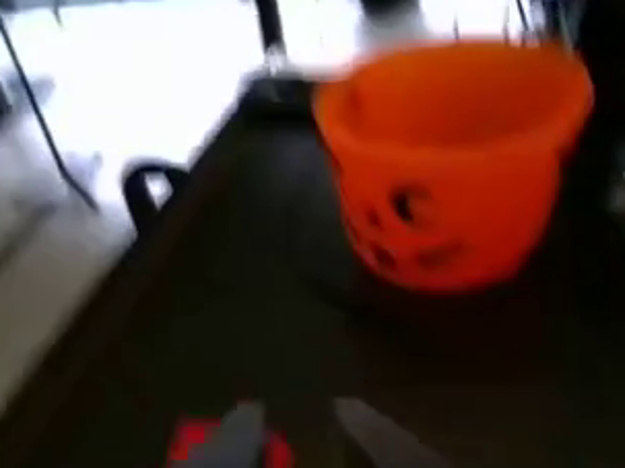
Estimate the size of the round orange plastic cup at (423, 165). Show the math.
Real size ≈ 14.1 cm
Opposite edges: (335, 165), (560, 165)
Size in pixels = 560 − 335 = 225 px
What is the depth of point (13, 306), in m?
2.06
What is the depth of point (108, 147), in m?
2.67
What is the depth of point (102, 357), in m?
0.53
